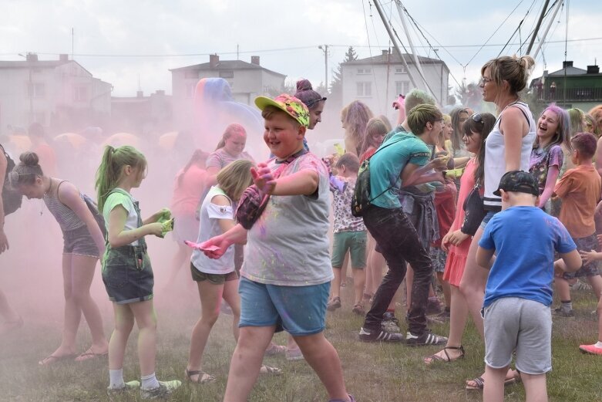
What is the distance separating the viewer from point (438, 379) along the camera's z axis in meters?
4.62

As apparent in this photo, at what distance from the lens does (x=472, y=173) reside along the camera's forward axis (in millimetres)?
4902

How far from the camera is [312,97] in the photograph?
4.89 m

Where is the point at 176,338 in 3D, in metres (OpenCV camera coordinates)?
(-1.08, 1.19, 5.88)

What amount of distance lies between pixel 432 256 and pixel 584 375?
8.07 feet

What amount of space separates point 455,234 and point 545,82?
43.0 metres

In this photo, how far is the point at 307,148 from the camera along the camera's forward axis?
379 centimetres

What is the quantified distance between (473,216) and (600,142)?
3.69 metres

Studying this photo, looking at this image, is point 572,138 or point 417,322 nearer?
point 417,322

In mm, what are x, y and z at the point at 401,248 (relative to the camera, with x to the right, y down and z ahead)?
(817, 387, 5492)

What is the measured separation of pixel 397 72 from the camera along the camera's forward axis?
62.5 m

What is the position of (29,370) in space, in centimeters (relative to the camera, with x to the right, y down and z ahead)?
(-202, 126, 505)

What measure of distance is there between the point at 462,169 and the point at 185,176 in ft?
11.3

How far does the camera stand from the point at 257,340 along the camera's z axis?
11.4ft

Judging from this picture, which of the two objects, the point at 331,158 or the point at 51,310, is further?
the point at 331,158

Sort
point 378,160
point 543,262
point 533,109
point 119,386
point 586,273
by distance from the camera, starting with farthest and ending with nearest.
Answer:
point 533,109, point 586,273, point 378,160, point 119,386, point 543,262

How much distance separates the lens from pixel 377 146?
270 inches

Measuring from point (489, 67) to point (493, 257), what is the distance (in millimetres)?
1178

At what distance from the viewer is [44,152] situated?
29.7 feet

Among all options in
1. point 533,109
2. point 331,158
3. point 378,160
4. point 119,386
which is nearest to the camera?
point 119,386

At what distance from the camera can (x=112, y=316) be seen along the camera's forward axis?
6.73 m

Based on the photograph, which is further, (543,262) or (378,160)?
(378,160)

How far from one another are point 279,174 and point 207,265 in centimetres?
140
